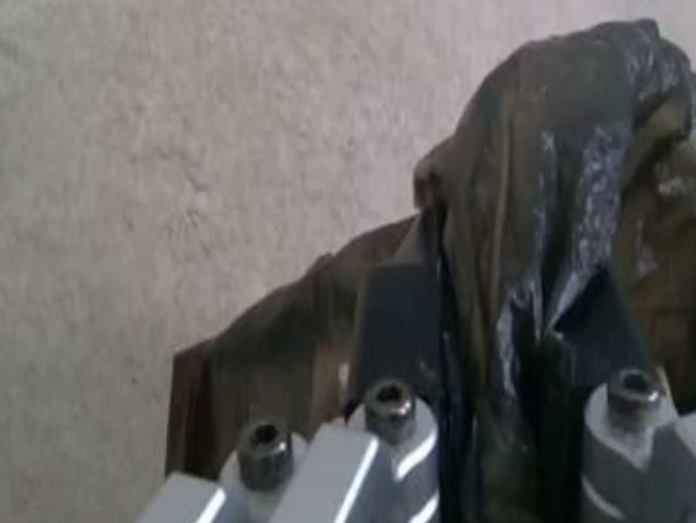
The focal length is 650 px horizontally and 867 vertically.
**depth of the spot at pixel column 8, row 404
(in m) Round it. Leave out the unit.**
0.30

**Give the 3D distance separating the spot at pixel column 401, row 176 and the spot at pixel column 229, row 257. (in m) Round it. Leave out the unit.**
0.17

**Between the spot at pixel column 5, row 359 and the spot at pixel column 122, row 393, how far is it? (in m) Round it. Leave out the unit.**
0.05

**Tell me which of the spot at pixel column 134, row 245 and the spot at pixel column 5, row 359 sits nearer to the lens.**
spot at pixel column 5, row 359

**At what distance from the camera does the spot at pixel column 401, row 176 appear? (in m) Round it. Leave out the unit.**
0.51

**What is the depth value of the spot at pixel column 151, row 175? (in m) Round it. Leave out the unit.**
0.38

